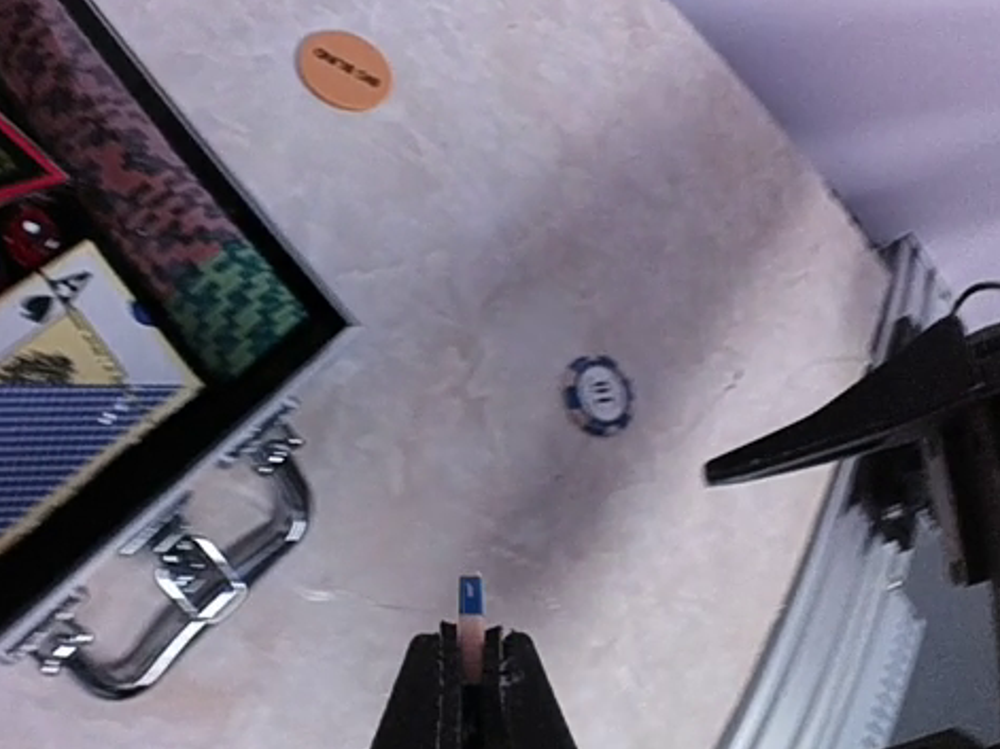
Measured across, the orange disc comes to 4.8 centimeters.
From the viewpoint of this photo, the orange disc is 35.1 centimeters away.
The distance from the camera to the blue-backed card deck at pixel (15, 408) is 20.1 centimeters.
